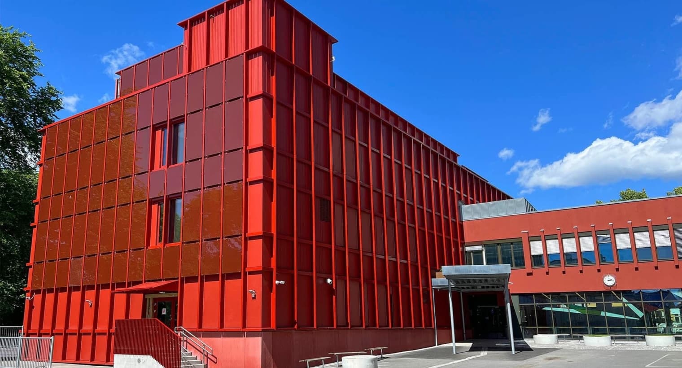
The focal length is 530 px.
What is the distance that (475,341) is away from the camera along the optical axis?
34.1 meters

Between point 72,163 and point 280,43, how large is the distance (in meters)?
13.7

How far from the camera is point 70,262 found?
26.7 metres

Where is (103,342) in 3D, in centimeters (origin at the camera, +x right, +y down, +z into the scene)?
(-1069, 713, 2397)

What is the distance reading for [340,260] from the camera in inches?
983

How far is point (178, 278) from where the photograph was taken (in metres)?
22.5

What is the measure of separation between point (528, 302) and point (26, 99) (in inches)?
1498

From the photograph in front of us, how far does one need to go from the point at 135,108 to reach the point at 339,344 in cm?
1535

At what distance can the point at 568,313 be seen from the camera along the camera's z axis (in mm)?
34375

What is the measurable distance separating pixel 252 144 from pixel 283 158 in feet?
5.09

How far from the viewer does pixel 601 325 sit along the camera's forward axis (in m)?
33.2

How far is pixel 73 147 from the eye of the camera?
29.0 m

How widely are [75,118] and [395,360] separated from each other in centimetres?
2137

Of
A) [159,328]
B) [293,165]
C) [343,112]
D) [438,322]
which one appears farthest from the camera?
[438,322]

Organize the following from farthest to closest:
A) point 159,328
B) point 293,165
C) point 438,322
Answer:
point 438,322 → point 293,165 → point 159,328

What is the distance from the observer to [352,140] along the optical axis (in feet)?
92.1

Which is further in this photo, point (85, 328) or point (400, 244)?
point (400, 244)

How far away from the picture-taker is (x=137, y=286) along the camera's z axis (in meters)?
22.8

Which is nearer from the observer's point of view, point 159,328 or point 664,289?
point 159,328

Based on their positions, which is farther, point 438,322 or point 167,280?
point 438,322

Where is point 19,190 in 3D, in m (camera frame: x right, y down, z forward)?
(-21.51, 0.40, 35.53)

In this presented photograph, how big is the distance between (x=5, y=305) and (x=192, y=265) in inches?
762

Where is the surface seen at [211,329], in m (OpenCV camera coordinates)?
(-5.08, 5.71, 20.86)
